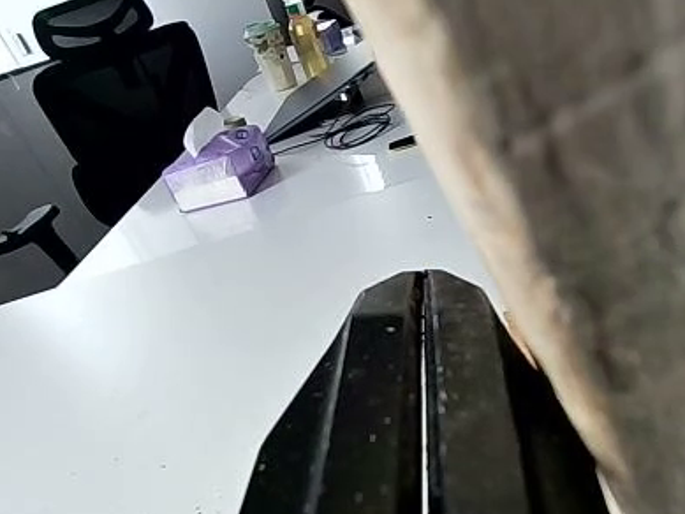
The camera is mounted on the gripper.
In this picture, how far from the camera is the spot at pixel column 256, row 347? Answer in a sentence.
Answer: The camera sees the spot at pixel column 256, row 347 at a depth of 0.395 m.
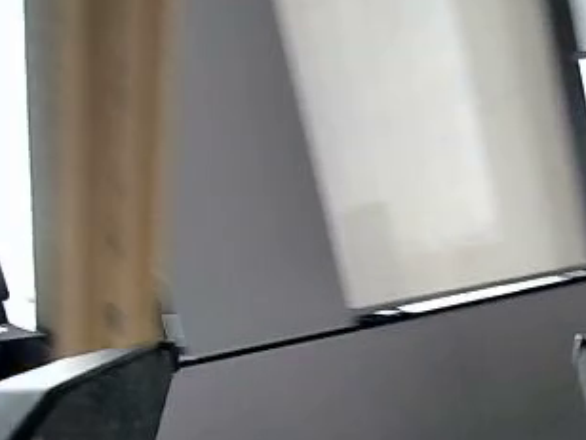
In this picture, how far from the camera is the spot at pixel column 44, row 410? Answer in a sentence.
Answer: The camera sees the spot at pixel column 44, row 410 at a depth of 0.071 m.
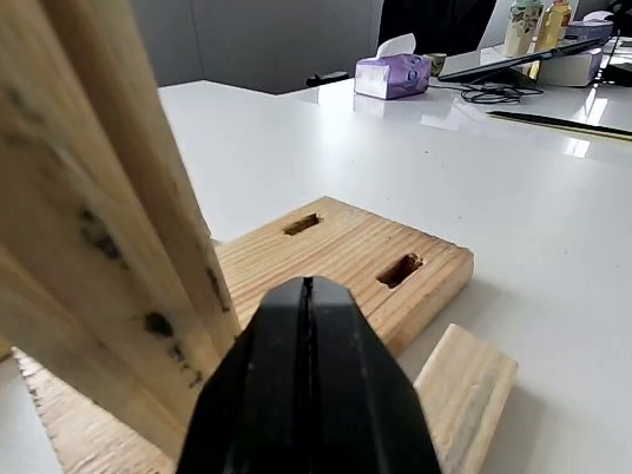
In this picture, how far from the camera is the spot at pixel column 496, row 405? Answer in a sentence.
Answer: The camera sees the spot at pixel column 496, row 405 at a depth of 0.144 m.
